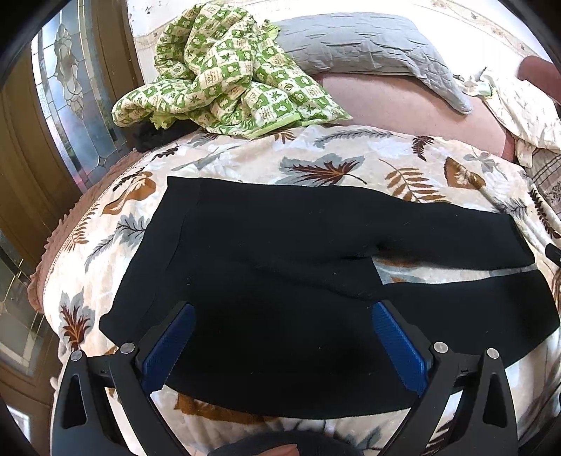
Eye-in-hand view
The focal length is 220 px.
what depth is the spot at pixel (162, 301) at About 0.198 metres from the camera.
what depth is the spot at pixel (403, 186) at About 0.315 metres from the camera.
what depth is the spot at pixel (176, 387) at About 0.151 metres from the camera.
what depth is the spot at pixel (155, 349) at About 0.069 metres from the camera.
